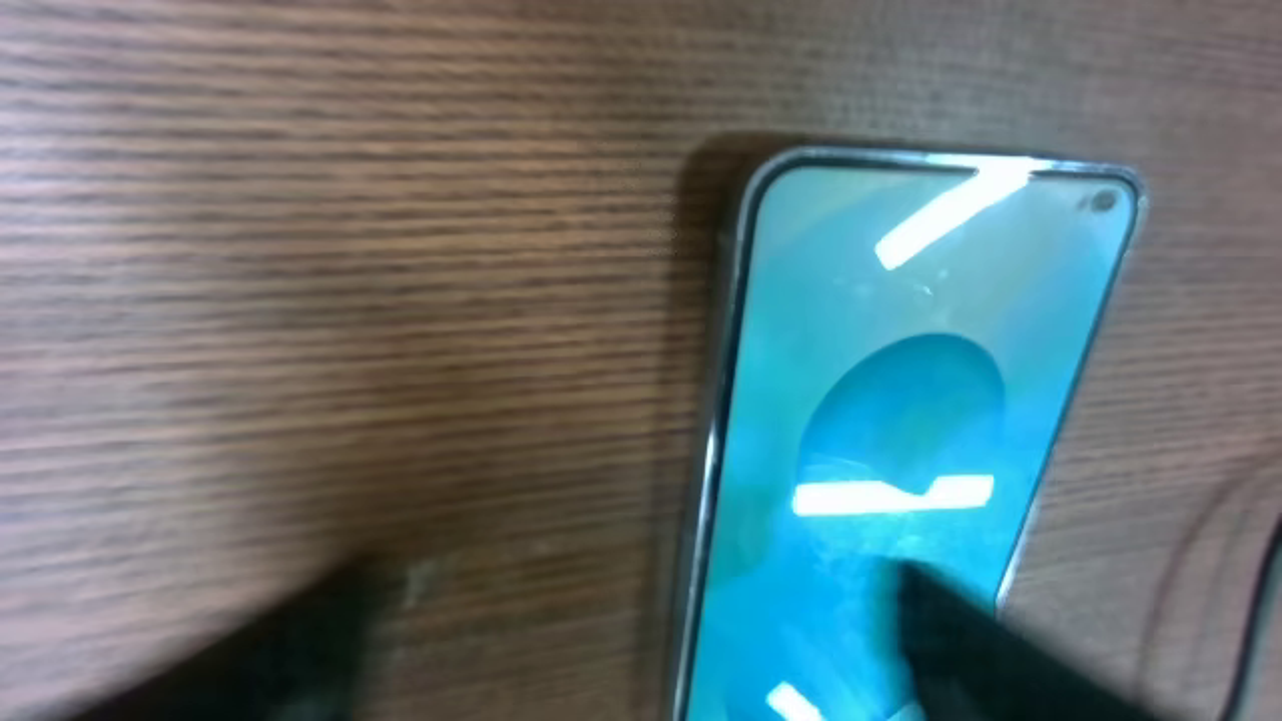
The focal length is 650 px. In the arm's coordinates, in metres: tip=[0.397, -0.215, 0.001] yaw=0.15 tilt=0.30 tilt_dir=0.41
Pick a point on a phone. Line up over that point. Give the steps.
Phone: pixel (918, 263)
Spot straight below the gripper: (610, 531)
Gap right in the picture ≈ 0.044 m
Gap up in the picture ≈ 0.045 m
Picture right, in the arm's axes = (cos(yaw), sin(yaw)) = (cos(0.15), sin(0.15)) = (0.989, 0.149)
Picture up, in the arm's axes = (-sin(yaw), cos(yaw)) = (-0.149, 0.989)
Move = gap right × picture right + gap up × picture up = 0.044 × (0.989, 0.149) + 0.045 × (-0.149, 0.989) = (0.037, 0.051) m
Goal = tip + move = (0.397, -0.215) + (0.037, 0.051) = (0.434, -0.164) m
Length of the move = √(0.037² + 0.051²) = 0.063 m
Lined up already (within 0.02 m)? 0.063 ≥ 0.02, so no
